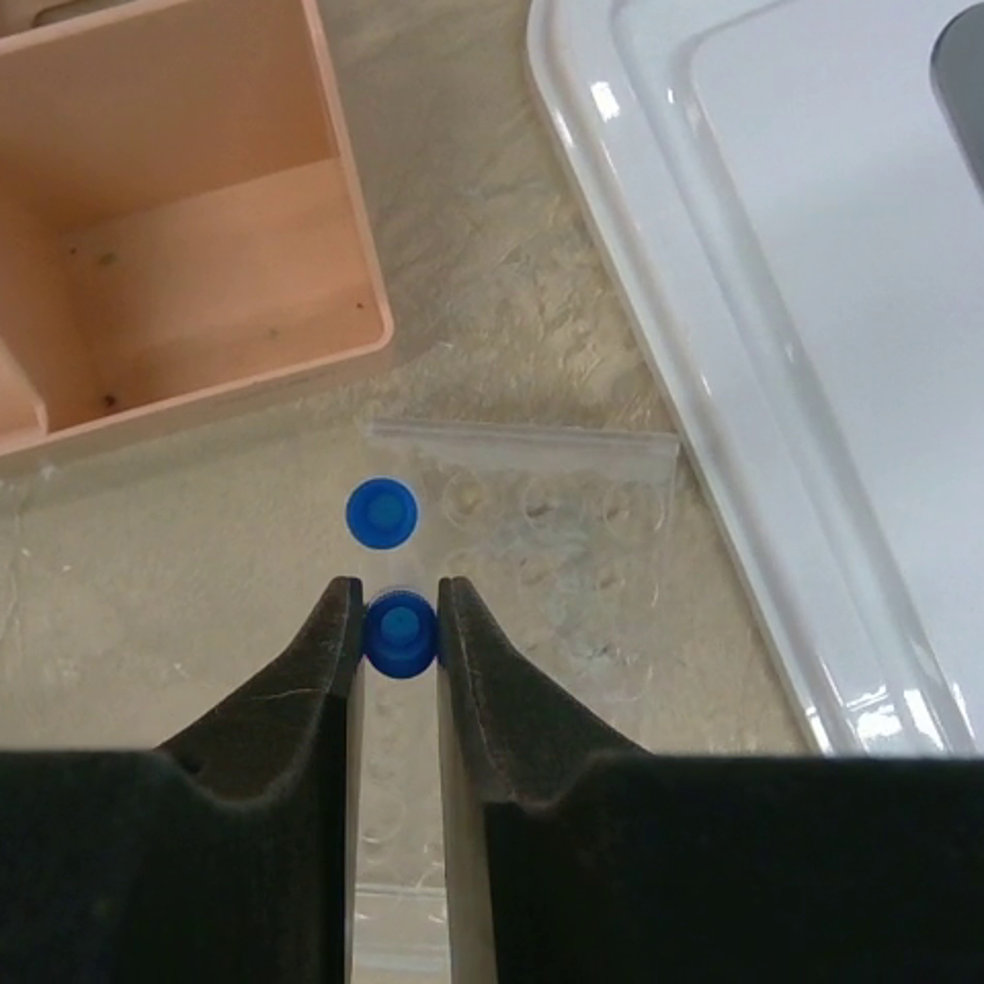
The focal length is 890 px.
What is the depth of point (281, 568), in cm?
24.5
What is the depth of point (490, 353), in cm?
24.4
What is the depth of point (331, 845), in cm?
7.5
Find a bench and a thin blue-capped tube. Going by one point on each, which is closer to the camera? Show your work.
Bench: pixel (142, 593), depth ≈ 24.5 cm
Thin blue-capped tube: pixel (398, 634), depth ≈ 13.9 cm
Comparison: 13.9 < 24.5
Answer: thin blue-capped tube
